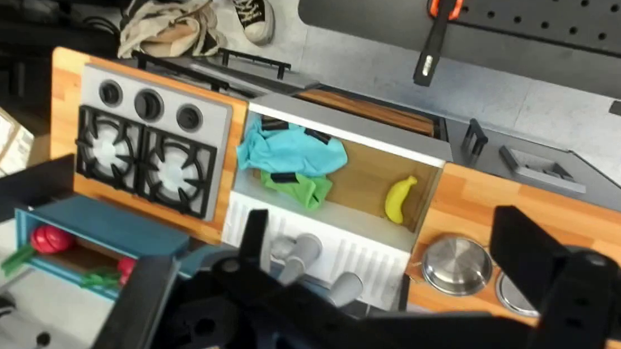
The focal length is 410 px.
Find how much deeper the surface at (21, 336) is than the surface at (325, 241) in this image. (Unit: centimeters) around 130.9 centimetres
How far is the surface at (435, 27) from where the picture was taken, in centimeters? around 42.1 centimetres
Which has the lower depth value, the surface at (218, 111) or the surface at (122, 28)? the surface at (218, 111)
Where along the depth axis is the surface at (42, 59), counting from the camera, in centimeters? around 107.4 centimetres
Work out how far the surface at (125, 135) is from the camera's viewpoint. (Unit: centimeters) around 76.2 centimetres
